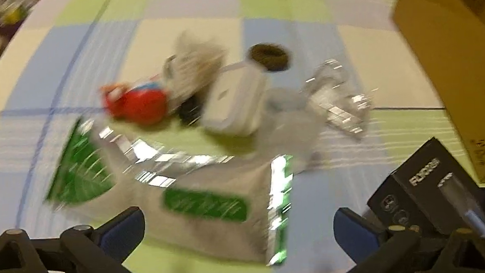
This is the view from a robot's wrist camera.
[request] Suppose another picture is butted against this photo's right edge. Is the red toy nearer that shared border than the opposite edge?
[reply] no
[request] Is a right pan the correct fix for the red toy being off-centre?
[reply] no
